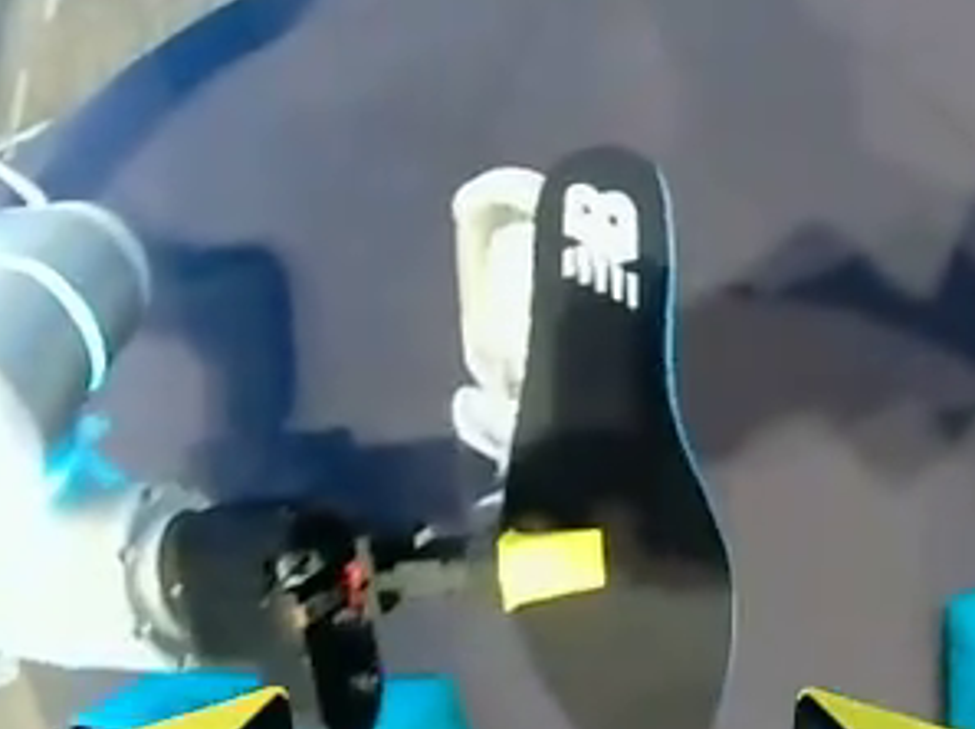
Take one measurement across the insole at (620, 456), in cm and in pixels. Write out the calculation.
Real size ≈ 6.7 cm
Endpoints: (509, 472), (685, 447)
Size in the image = √((685 - 509)² + (472 - 447)²) = 178 px
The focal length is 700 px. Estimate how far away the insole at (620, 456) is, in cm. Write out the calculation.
Depth = focal length × real size / size in the image = 700 × 6.7 / 178 = 26.3 cm
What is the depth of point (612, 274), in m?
0.272
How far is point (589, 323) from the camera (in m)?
0.269
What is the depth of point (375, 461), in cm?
54.0
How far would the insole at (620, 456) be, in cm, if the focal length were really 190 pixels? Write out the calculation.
Depth = focal length × real size / size in the image = 190 × 6.7 / 178 = 7.2 cm
